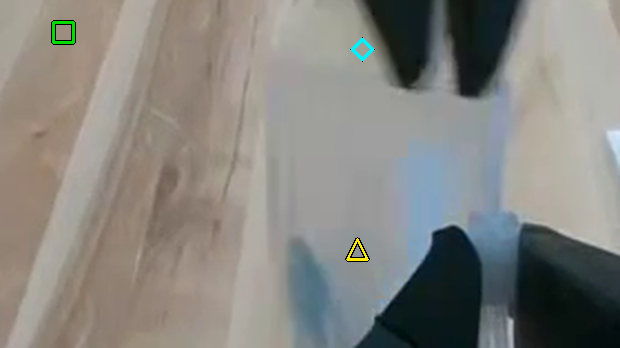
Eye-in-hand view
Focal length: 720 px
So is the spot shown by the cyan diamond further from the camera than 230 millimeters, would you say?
Yep.
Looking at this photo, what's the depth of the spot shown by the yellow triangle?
341 millimeters.
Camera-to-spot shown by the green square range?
413 millimeters.
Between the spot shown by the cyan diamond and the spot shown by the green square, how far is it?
166 millimeters.
